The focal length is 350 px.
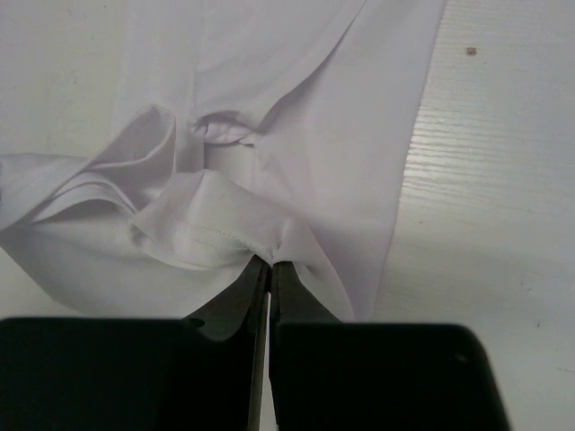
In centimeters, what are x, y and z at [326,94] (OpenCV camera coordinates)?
(2.7, -8.9, 24.7)

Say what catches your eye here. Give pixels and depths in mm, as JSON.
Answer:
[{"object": "cloth", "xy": [216, 224], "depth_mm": 152}]

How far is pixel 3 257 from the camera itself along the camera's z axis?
1.090 feet

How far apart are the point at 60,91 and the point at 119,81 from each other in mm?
61

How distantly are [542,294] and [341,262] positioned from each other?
0.128 m

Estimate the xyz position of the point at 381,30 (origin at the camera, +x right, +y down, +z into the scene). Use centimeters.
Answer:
(6.3, -12.8, 23.5)

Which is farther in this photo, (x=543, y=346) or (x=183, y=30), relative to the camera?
(x=183, y=30)

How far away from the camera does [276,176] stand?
259 millimetres

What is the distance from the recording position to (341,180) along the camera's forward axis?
0.812 ft

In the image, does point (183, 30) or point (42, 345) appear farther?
point (183, 30)

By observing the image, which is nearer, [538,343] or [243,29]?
[538,343]

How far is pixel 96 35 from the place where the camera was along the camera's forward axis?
0.954 ft

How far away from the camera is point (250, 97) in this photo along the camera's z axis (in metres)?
0.261

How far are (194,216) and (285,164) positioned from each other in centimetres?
11.2

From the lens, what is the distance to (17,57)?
12.31 inches

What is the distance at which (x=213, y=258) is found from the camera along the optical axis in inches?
6.12

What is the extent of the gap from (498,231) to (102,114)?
0.315 m

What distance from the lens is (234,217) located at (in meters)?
0.149
